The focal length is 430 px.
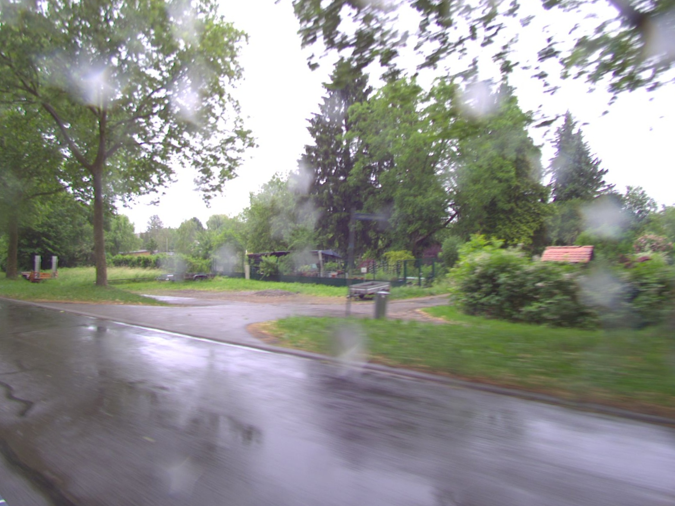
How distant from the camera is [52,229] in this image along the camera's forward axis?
50.9 m

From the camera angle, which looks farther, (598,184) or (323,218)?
(598,184)

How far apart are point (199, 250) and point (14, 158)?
1437 inches

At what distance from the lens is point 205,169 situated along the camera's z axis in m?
20.5

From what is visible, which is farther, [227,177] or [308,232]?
[308,232]

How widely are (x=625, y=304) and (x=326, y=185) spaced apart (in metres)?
33.5

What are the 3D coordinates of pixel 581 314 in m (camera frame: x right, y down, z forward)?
(7.35, 1.82, 13.72)

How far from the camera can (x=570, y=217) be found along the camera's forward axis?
5007cm

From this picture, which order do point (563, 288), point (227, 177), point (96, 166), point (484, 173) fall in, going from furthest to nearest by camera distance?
point (484, 173) → point (227, 177) → point (96, 166) → point (563, 288)

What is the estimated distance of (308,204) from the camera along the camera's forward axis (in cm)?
4632

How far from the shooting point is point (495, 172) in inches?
1476

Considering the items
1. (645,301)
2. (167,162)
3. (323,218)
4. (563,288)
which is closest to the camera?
(645,301)

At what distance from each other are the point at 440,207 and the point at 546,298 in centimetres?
2226

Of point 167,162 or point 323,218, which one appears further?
point 323,218

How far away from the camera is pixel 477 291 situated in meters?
16.3

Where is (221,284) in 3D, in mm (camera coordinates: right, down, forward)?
(-9046, 2359, 32805)

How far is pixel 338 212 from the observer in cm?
4259

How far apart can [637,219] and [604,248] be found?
3829 cm

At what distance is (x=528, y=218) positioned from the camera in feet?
118

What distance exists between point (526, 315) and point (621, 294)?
9.15ft

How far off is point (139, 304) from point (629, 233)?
28.0 meters

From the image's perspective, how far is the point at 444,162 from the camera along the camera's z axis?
3883cm

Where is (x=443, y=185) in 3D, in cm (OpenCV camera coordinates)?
(858, -535, 3605)
